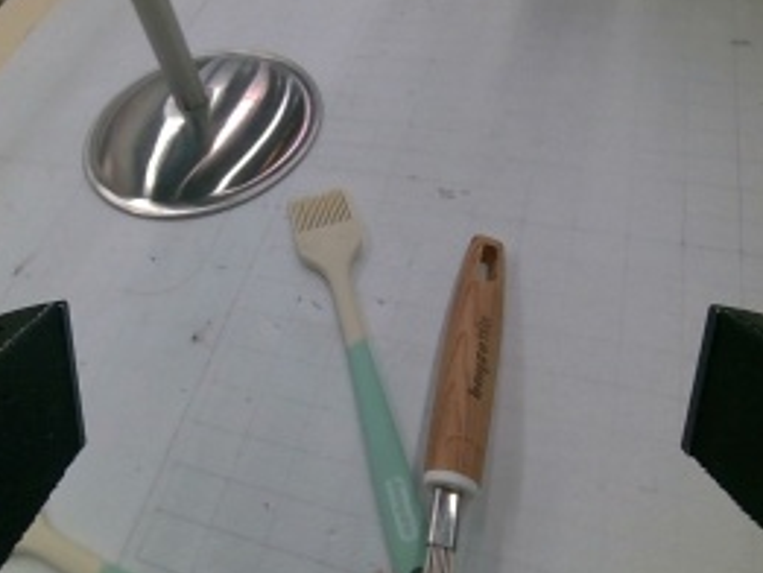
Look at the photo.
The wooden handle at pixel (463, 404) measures 2.3 centimeters across.
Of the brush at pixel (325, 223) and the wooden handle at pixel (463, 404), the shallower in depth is the wooden handle.
